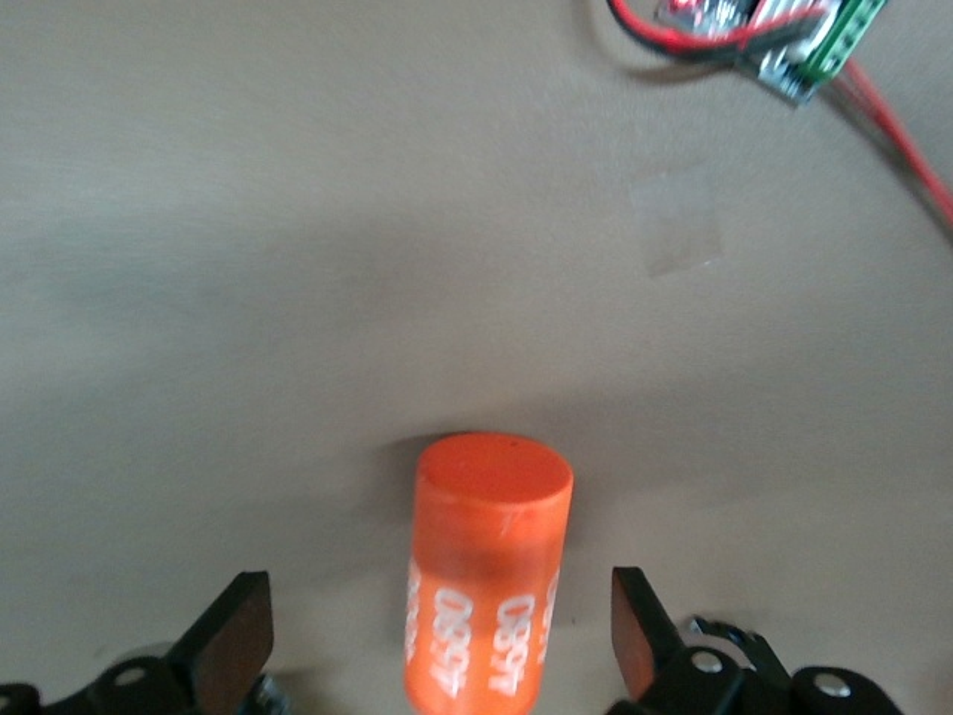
pre-approach fingertip alignment for the orange cylinder at 492,499	right: 1 cm, then up: 3 cm
